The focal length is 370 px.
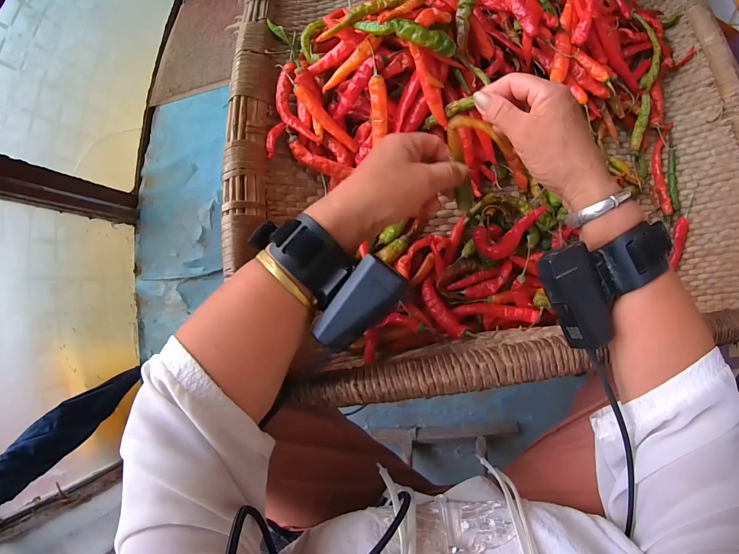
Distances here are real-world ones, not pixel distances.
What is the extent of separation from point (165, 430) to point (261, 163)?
0.796 feet

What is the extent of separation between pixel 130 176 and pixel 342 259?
85.7 centimetres

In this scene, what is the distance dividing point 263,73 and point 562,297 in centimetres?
34.9

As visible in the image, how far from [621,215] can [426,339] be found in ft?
0.733

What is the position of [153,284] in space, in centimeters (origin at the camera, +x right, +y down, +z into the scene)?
(-52.9, 2.7, 79.1)

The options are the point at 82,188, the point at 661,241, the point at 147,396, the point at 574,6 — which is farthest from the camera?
the point at 82,188

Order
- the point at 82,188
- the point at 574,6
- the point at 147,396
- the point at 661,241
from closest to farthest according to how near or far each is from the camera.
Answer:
1. the point at 661,241
2. the point at 147,396
3. the point at 574,6
4. the point at 82,188

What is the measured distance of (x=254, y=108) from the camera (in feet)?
1.075

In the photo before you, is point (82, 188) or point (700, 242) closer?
point (700, 242)

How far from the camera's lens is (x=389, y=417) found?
699mm

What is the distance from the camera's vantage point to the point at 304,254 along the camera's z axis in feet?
0.775

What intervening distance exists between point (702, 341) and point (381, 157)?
0.859ft

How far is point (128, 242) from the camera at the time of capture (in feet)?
2.577

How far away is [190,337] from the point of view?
0.726 ft

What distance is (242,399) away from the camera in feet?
0.781

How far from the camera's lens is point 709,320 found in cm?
21.6

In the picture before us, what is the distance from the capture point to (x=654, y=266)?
182 mm

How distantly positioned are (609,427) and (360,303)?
220 mm

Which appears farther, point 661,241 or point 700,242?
point 700,242

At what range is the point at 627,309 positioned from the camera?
198 mm

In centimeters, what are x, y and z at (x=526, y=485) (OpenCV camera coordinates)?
(16.7, 23.4, 33.4)

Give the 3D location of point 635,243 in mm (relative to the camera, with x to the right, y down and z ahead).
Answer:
(164, -19, 186)

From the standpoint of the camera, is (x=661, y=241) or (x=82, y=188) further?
(x=82, y=188)
